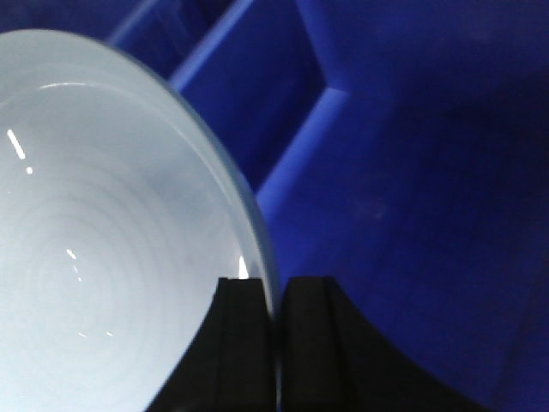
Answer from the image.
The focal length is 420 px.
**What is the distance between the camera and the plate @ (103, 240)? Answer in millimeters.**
Estimated at 148 millimeters.

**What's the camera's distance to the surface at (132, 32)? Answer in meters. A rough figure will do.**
Close to 0.45 meters.

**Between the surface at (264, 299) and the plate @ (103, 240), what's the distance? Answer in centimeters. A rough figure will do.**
About 7 centimeters, straight-line.

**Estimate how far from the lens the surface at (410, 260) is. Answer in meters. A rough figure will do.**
0.41 meters or so.

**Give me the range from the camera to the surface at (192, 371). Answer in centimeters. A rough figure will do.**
Roughly 8 centimeters from the viewpoint.

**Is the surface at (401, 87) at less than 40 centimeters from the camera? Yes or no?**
No

